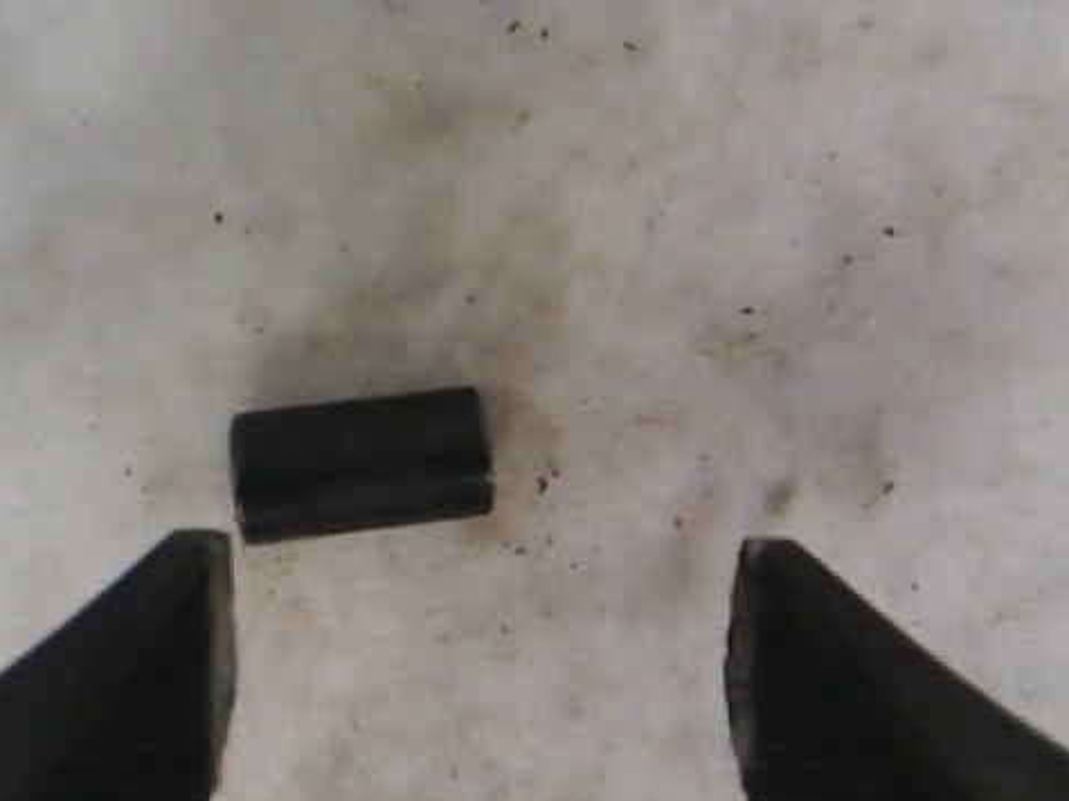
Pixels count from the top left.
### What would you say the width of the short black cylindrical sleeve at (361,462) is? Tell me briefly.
0.017 meters wide.

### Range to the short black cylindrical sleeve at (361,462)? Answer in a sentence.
It's 0.144 meters away.

